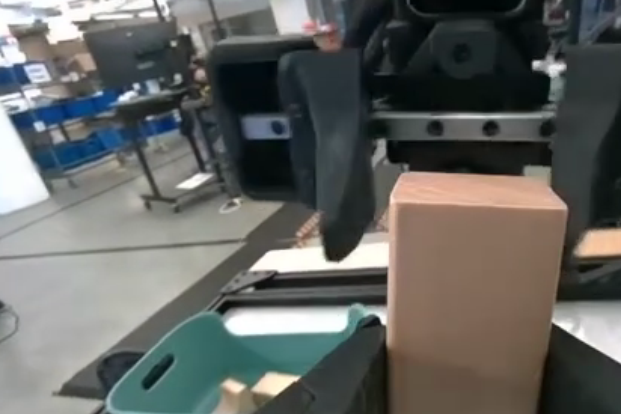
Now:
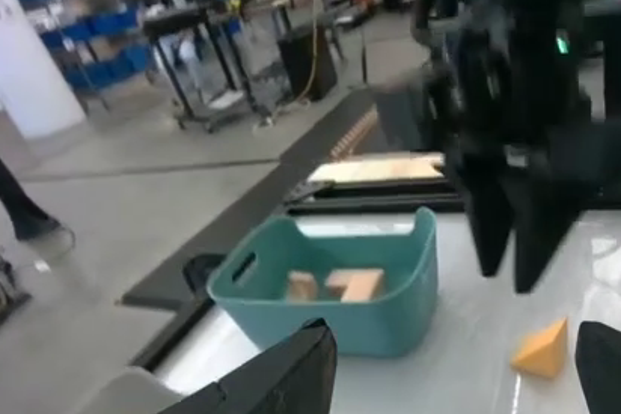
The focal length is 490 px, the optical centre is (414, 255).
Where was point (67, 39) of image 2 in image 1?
[38, 121]
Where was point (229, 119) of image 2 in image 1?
[197, 200]
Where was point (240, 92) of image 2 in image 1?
[210, 174]
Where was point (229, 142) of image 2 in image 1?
[195, 222]
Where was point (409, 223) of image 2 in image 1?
[344, 319]
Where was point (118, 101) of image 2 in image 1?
[85, 181]
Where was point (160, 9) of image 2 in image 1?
[133, 95]
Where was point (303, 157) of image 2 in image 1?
[269, 237]
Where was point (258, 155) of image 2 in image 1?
[223, 235]
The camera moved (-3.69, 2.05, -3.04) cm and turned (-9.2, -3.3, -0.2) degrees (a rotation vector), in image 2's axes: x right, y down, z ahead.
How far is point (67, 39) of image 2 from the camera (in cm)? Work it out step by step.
Same point in image 1: (38, 121)
Lens distortion: small
With the camera's turn undone = (38, 121) rotated by (9.2, 3.3, 0.2) degrees = (62, 38)
Shift in x = 62 - 67 = -5 px, too small to triangulate
Depth ≈ 521.8 cm
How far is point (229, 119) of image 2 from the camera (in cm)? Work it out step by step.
Same point in image 1: (197, 200)
Lens distortion: small
With the camera's turn undone = (197, 200) rotated by (9.2, 3.3, 0.2) degrees = (224, 120)
Shift in x = 224 - 229 = -5 px, too small to triangulate
Depth ≈ 485.9 cm
